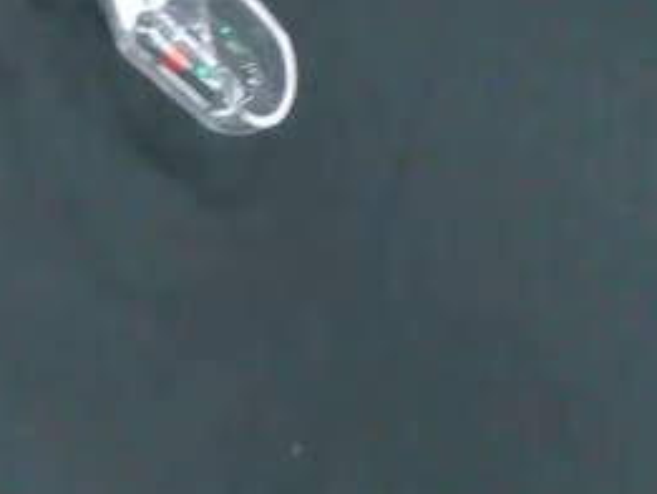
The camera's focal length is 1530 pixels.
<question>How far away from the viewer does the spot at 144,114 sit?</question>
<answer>16.8 inches</answer>
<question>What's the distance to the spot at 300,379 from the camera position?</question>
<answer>17.2 inches</answer>
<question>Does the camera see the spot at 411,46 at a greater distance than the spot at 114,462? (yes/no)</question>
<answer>yes</answer>
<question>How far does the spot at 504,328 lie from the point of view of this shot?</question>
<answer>19.4 inches</answer>
